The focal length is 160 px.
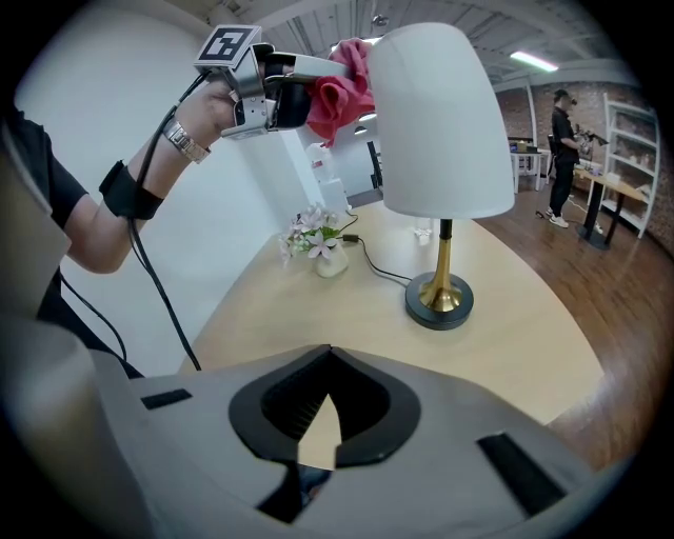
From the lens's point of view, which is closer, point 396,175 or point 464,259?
point 396,175

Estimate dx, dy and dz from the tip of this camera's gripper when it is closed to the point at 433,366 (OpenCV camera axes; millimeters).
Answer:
(159, 98, 86)

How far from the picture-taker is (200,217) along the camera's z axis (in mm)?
552

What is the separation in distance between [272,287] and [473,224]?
28.19 inches

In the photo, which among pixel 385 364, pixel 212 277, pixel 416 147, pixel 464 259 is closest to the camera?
pixel 385 364

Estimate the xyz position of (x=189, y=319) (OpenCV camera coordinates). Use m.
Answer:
(-0.512, 0.187, 0.433)

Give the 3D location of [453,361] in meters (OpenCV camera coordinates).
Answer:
(0.183, 0.144, 0.184)

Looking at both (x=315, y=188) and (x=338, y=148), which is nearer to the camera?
(x=315, y=188)

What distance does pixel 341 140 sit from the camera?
168.52 inches

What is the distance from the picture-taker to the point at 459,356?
18.6 cm

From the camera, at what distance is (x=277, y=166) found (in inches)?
41.27

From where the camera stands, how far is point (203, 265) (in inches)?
21.34

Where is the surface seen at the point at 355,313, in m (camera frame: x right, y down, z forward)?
(0.049, 0.099, 0.330)

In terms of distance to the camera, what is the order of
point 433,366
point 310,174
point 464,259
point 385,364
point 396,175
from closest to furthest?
point 385,364 → point 396,175 → point 433,366 → point 464,259 → point 310,174

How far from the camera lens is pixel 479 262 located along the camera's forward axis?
11.83 inches

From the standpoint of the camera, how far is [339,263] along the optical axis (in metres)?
0.442

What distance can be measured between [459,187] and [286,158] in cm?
126.6

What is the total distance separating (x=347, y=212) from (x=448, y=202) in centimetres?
82.2

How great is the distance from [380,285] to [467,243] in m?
0.285

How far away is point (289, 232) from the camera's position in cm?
39.3

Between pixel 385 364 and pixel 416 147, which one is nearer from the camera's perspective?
pixel 385 364

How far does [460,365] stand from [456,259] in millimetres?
263

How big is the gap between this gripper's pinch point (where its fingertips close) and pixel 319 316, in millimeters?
258

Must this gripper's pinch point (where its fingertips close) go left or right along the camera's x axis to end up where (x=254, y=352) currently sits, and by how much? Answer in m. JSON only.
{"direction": "left", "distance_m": 0.179}

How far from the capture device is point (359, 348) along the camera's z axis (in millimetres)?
262

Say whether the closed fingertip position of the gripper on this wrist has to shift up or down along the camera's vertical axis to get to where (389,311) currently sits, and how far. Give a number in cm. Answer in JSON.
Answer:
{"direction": "down", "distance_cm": 3.6}

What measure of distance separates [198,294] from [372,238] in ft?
2.268
